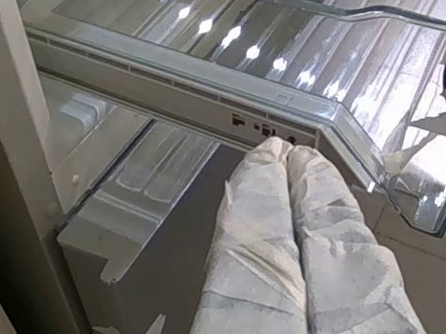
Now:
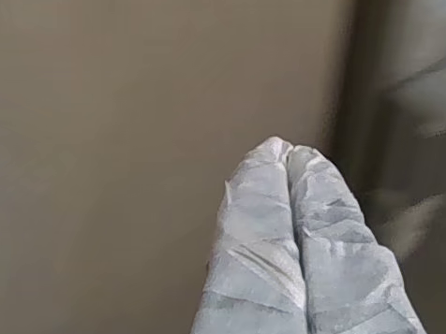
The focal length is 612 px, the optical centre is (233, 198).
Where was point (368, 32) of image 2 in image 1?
hidden
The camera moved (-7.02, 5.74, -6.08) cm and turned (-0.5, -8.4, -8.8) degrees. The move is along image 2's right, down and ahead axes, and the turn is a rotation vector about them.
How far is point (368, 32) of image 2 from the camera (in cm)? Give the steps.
Same point in image 1: hidden, so can't triangulate
Depth by eye: about 59.4 cm
